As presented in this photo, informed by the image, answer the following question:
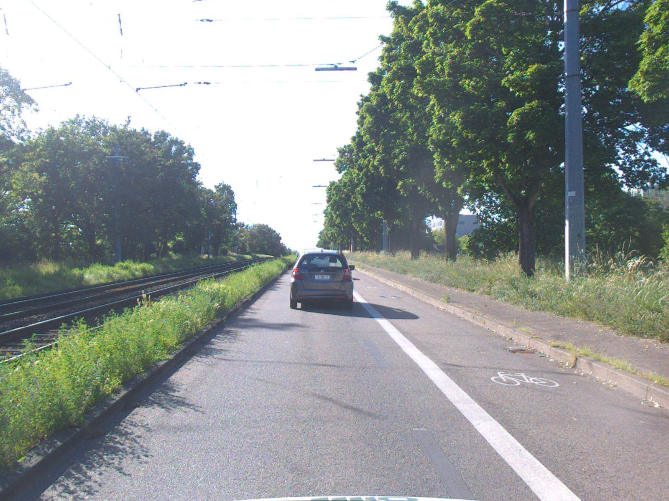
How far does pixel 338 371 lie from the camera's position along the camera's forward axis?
8.41 meters

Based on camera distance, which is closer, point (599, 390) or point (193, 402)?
point (193, 402)

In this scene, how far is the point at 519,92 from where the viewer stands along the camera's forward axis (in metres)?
19.1

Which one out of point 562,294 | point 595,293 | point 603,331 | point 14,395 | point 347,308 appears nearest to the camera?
point 14,395

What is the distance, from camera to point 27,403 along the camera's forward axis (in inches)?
188

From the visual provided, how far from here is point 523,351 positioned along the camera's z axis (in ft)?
34.9

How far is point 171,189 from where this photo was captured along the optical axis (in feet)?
232

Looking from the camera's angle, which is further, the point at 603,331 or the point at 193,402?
the point at 603,331

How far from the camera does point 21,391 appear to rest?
473 centimetres

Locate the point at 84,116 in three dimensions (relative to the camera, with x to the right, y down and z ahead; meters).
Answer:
(-26.64, -13.61, 71.64)

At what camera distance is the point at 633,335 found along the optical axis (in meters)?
11.0

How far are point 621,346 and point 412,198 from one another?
32.8 metres

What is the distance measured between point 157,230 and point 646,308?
69288mm

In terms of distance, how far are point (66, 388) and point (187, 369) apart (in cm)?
336

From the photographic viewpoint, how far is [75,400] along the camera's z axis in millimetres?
5365

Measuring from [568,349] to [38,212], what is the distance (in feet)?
188

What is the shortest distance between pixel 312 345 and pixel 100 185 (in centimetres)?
5560

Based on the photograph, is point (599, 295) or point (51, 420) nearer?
point (51, 420)

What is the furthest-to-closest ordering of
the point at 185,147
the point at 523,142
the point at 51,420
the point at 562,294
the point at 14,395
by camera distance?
the point at 185,147, the point at 523,142, the point at 562,294, the point at 51,420, the point at 14,395

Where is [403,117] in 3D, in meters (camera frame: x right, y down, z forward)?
(3.77, -6.88, 36.77)

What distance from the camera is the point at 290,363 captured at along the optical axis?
29.6 ft

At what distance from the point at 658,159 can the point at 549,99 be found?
5.36m

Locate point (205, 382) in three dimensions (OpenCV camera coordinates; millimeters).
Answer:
(-1480, 1444, 7733)
